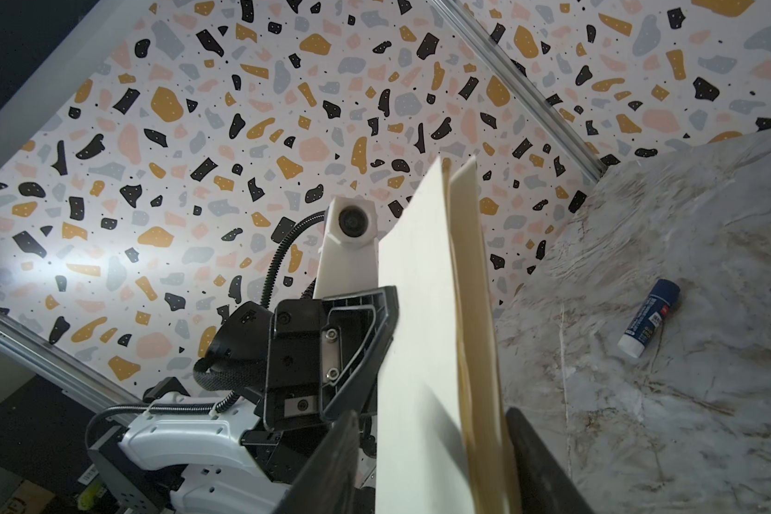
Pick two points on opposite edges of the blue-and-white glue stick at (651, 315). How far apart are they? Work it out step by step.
Physical size ≈ 10.2 cm
Endpoints: (627, 354), (673, 282)
Size in pixels = sqrt((673 - 627)^2 + (354 - 282)^2) = 85 px
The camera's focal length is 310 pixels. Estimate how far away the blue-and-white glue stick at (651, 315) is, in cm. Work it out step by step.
Distance = focal length * physical size / size in pixels = 310 * 10.2 / 85 = 37.2 cm
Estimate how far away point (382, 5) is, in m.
0.69
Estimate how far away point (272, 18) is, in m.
0.67
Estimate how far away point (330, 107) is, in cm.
69.7
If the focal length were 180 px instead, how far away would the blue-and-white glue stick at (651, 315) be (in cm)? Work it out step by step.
Distance = focal length * physical size / size in pixels = 180 * 10.2 / 85 = 21.6 cm
